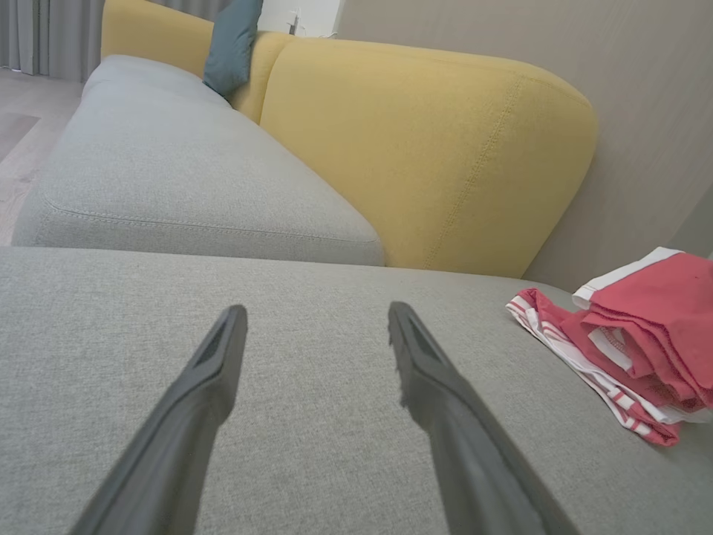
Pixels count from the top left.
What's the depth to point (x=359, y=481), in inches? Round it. 7 in
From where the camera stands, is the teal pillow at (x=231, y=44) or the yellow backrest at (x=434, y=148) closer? the yellow backrest
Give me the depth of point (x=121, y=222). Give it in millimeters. 424 mm
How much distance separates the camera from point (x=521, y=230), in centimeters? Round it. 72 cm
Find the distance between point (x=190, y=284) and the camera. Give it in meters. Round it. 0.28 m
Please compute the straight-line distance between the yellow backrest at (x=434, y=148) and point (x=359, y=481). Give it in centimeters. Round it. 60 cm
